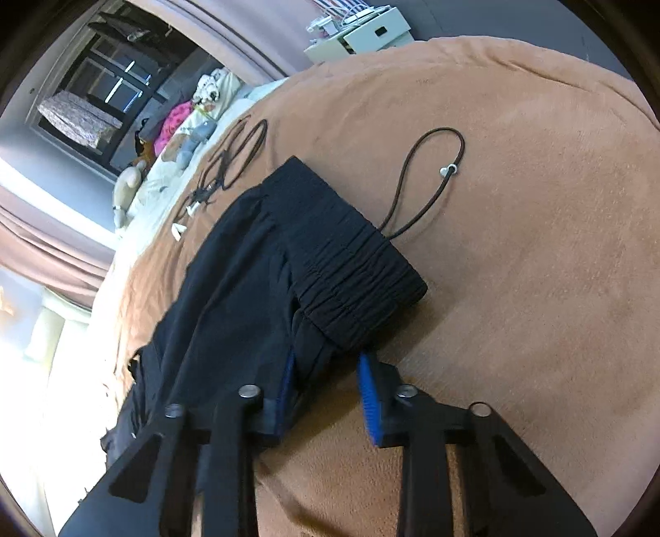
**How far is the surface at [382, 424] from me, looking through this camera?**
That's 6.9 centimeters.

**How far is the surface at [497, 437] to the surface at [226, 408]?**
About 8.2 centimeters, straight-line.

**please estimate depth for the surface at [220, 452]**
I'd estimate 5.3 centimeters.

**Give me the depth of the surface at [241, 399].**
Maybe 7.4 centimeters.

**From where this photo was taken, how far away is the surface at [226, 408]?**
Around 6.9 centimeters.

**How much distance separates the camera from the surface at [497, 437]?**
About 5.7 centimeters.

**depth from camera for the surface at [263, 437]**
Around 6.7 centimeters.

